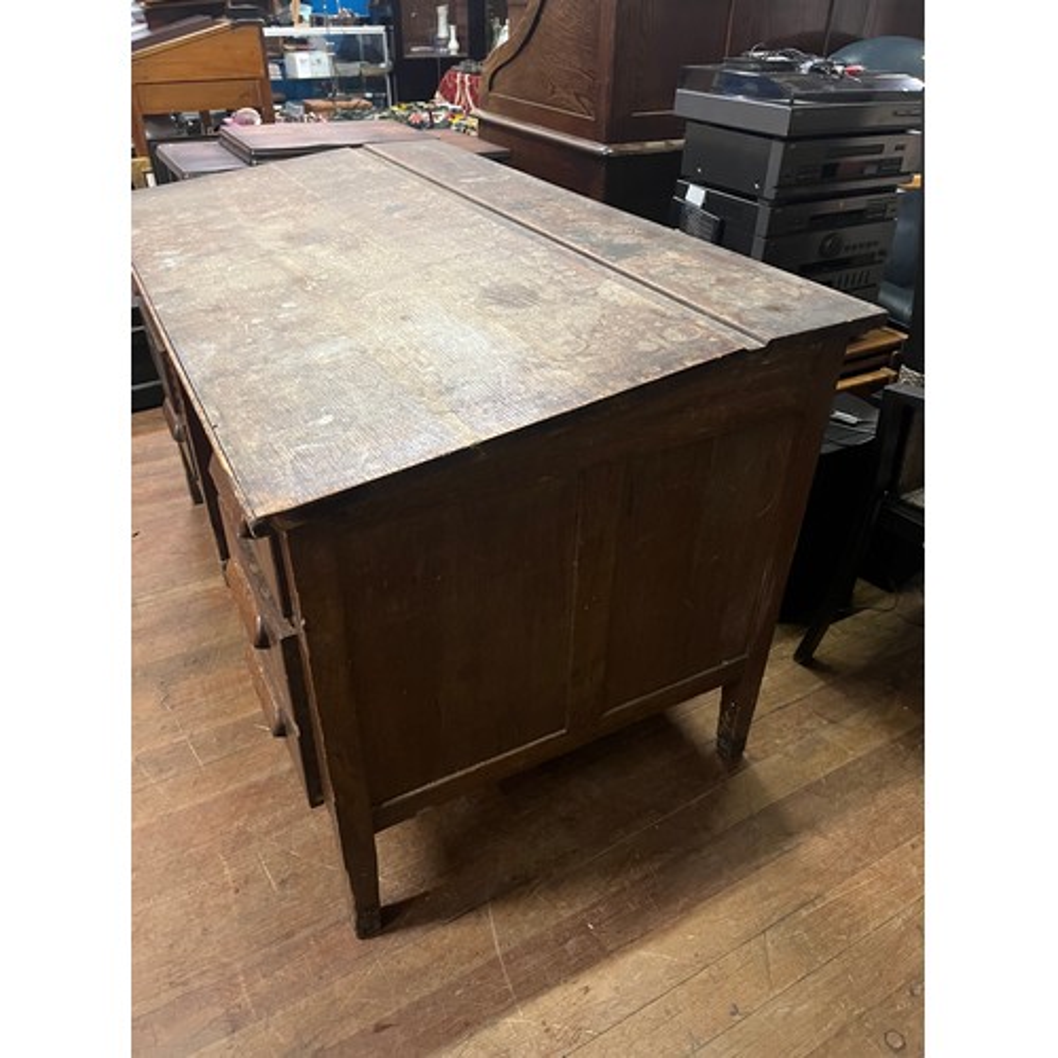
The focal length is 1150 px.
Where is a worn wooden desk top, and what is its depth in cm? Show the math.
Position in the image: (430, 307)
Opposite edges: (157, 314), (874, 307)
Apparent span = sqrt((874 - 157)**2 + (314 - 307)**2) = 717 px
Real span ~ 103.5 cm
Distance from the camera = focal length * real span / apparent span = 1150 * 103.5 / 717 = 166.0 cm
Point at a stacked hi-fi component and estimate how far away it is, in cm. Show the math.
Position in the image: (798, 163)
Opposite edges: (676, 111), (896, 204)
Apparent span = sqrt((896 - 676)**2 + (204 - 111)**2) = 239 px
Real span ~ 44.5 cm
Distance from the camera = focal length * real span / apparent span = 1150 * 44.5 / 239 = 214.1 cm
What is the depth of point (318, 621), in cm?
142.9
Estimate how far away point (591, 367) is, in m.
1.477
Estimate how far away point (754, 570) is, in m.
1.805
